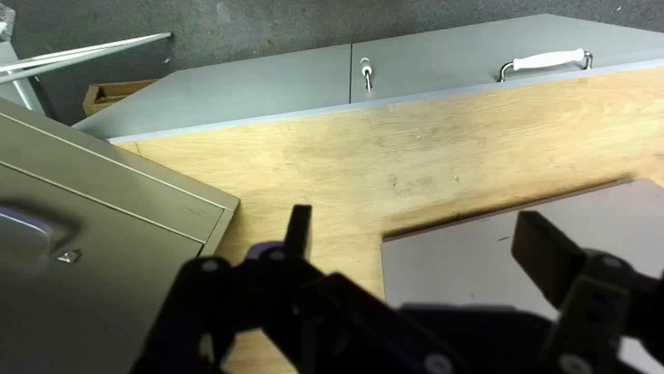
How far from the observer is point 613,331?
0.080 metres

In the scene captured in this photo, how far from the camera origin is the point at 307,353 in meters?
0.100

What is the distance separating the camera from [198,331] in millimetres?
85

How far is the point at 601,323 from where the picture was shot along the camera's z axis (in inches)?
3.22

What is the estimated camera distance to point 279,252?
0.384ft

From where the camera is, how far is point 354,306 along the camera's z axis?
8.7cm

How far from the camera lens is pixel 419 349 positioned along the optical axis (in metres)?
0.072

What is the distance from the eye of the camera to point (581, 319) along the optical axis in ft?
0.273

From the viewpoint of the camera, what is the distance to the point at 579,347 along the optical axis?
0.072 metres
